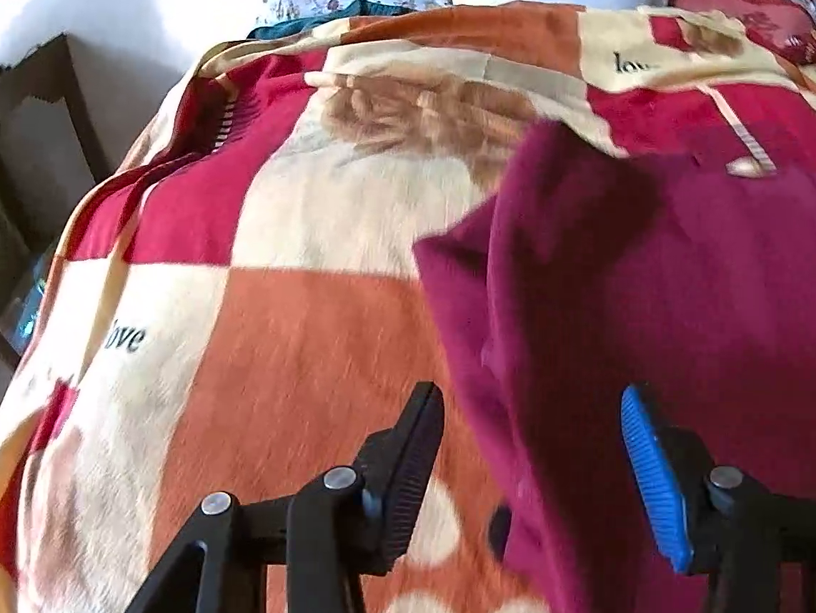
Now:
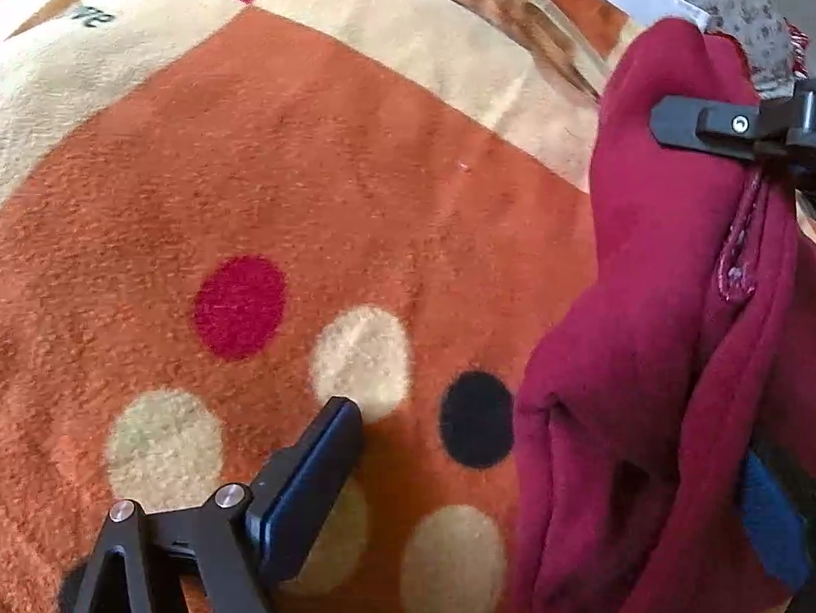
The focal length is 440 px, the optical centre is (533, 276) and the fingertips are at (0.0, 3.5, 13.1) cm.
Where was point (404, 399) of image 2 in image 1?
[463, 539]
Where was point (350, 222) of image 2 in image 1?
[380, 420]
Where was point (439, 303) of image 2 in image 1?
[465, 455]
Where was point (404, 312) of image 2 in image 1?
[444, 474]
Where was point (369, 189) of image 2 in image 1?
[384, 385]
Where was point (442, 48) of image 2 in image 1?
[387, 223]
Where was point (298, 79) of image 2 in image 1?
[294, 320]
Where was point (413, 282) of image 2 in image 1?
[442, 448]
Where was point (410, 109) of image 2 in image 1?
[385, 299]
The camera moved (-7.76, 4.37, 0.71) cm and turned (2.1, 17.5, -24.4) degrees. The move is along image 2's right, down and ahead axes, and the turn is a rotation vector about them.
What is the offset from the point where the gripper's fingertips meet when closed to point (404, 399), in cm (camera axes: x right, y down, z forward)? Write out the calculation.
In image 1: (463, 539)
Lens distortion: too large to triangulate
Depth by eye ≈ 12.1 cm
Right of the camera ≈ -3.8 cm
Down from the camera ≈ 3.6 cm
From the fingertips = (right, down, depth) - fingertips = (-3.8, 3.6, 12.1) - (0.0, 3.5, 13.1) = (-3.8, 0.1, -1.0) cm
Between the fingers? maybe
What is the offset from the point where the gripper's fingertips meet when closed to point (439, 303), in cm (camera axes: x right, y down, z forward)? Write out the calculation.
In image 1: (465, 455)
Lens distortion: small
With the camera's turn undone = (465, 455) rotated by (-2.1, -17.5, 24.4) degrees = (231, 417)
Disparity in x = 231 - 439 = -208 px
Pixels from centre = 231 - 533 = -302 px
Depth = (focal length × move right - pixels from centre × move ahead) / disparity = (440 × (-7.76) - (-302) × 0.71) / (-208) = (-3414.4 - (-214.42)) / (-208) = -3199.98 / (-208) = 15.4 cm
Right of the camera = (x - centre x) × depth / focal length = (439 - 533) × 15.4 / 440 = -3.3 cm
Down from the camera = (y - centre y) × depth / focal length = (303 - 276) × 15.4 / 440 = 0.9 cm
From the fingertips = (right, down, depth) - fingertips = (-3.3, 0.9, 15.4) - (0.0, 3.5, 13.1) = (-3.3, -2.6, 2.3) cm
Between the fingers? no
